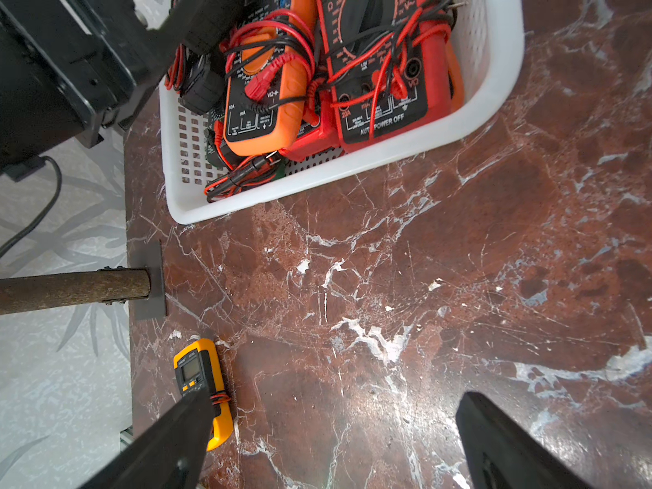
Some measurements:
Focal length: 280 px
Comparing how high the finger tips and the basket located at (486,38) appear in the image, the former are lower.
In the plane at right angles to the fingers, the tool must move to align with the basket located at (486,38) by 0.08 m to the right and 0.11 m up.
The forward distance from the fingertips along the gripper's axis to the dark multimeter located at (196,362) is 0.24 m.
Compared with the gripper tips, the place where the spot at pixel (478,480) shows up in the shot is lower.
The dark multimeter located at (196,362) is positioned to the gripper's left.
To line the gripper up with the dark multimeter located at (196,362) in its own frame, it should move 0.21 m to the left and 0.25 m down.
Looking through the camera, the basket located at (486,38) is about 0.14 m away.
